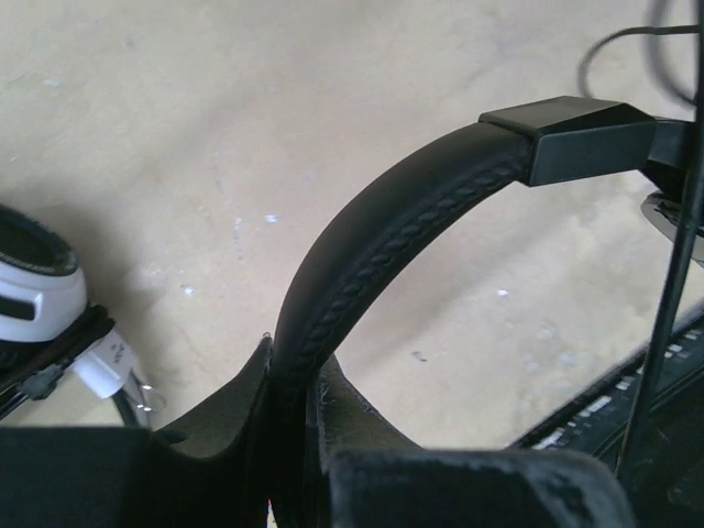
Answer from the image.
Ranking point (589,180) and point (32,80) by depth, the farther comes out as point (589,180).
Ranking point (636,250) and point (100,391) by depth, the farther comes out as point (636,250).
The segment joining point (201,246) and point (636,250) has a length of 0.301 m.
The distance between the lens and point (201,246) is 0.301 m.
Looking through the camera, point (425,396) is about 0.333 m away.
